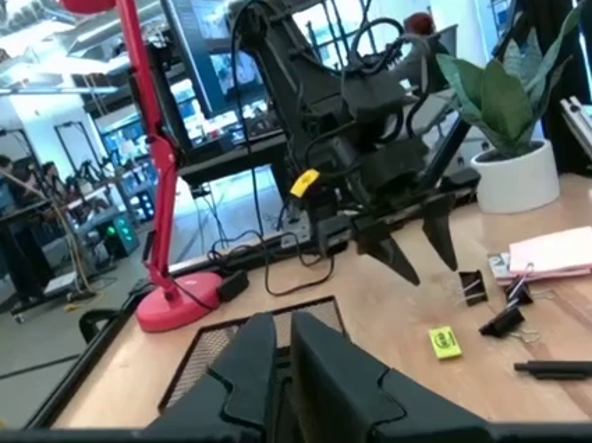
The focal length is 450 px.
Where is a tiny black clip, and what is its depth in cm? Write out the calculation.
Pixel: (507, 319)
Edges: (489, 335), (519, 312)
Size in pixels = √((519 − 489)² + (335 − 312)²) = 38 px
Physical size ≈ 3.2 cm
Depth = focal length × physical size / size in pixels = 450 × 3.2 / 38 = 37.9 cm
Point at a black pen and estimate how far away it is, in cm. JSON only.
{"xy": [548, 369], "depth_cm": 31.9}
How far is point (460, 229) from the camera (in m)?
0.606
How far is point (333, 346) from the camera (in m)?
0.085
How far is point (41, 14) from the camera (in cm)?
445.1
